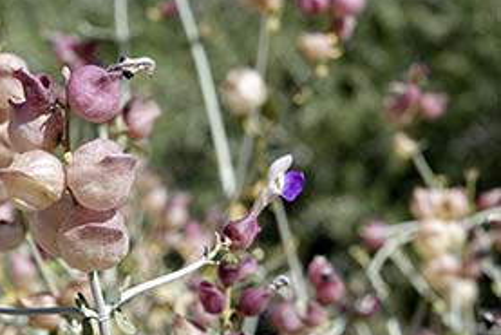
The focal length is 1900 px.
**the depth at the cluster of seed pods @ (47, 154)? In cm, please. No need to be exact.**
42 centimeters

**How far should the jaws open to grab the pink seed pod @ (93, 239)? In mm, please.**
16 millimeters

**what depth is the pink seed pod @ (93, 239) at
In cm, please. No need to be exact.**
42 centimeters

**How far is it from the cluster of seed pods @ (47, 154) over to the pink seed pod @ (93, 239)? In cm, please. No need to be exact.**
2 centimeters

